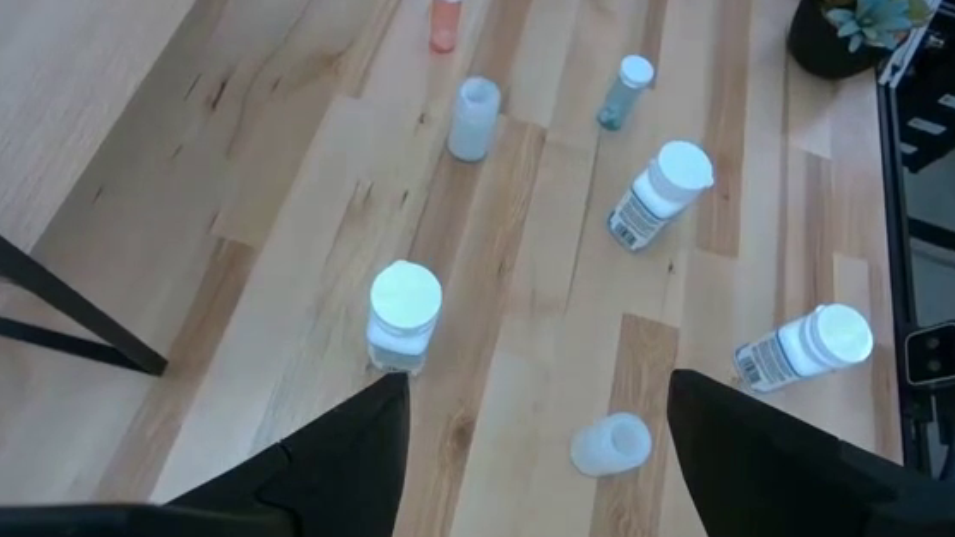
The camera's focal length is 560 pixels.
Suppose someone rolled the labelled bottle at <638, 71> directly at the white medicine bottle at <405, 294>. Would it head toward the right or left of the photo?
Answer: left
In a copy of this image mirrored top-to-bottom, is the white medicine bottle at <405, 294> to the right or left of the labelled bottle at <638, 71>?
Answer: left
